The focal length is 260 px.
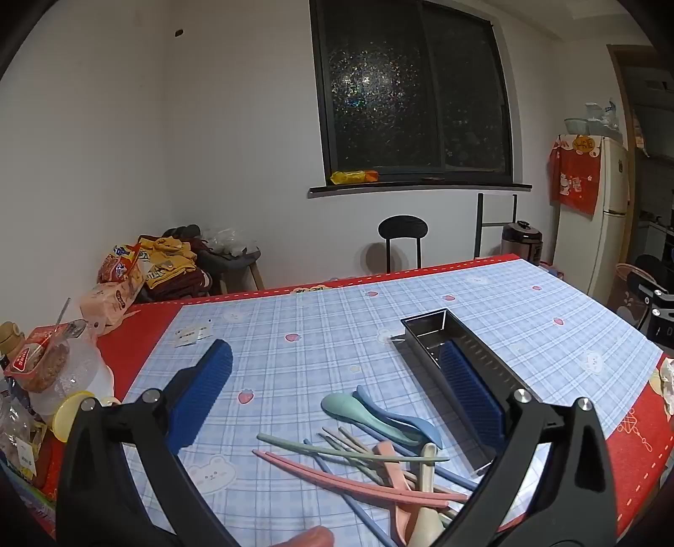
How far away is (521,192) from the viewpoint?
1463mm

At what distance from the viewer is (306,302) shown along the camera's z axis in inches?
23.57

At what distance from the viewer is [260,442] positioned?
26.2cm

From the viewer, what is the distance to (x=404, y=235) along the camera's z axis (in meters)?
1.243

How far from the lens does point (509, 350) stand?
360 millimetres

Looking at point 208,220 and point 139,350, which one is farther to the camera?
point 208,220

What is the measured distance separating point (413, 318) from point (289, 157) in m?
1.094

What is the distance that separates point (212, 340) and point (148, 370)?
0.154 metres

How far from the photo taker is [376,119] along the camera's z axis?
1.302 meters

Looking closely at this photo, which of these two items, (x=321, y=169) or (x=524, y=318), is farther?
(x=321, y=169)

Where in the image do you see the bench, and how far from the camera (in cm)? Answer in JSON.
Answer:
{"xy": [148, 333], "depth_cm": 49.2}

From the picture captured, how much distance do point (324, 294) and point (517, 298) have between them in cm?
47.5

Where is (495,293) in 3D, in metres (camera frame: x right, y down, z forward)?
(0.382, 0.058, 0.543)

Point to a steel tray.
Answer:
(426, 337)

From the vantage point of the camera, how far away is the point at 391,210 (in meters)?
1.389

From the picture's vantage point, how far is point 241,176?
3.966ft

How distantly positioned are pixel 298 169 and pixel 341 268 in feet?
1.947

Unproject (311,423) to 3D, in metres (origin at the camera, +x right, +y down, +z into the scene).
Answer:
(-0.033, 0.199, 0.293)

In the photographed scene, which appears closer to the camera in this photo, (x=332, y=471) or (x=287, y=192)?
(x=332, y=471)

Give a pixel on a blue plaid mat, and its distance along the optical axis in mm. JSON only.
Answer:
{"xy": [485, 295], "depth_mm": 545}
